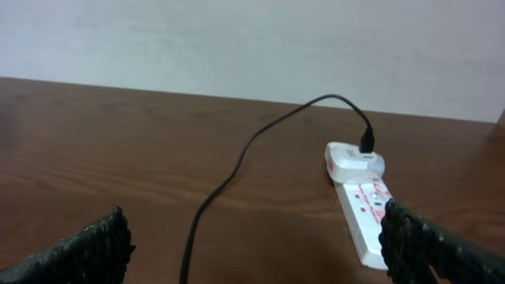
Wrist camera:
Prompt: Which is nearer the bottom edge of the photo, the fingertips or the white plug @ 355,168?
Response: the fingertips

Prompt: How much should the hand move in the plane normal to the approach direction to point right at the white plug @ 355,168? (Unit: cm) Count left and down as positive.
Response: [-13.3, 9.6]

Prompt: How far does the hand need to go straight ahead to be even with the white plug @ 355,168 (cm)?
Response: 21.0

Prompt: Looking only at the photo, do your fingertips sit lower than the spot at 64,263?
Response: no

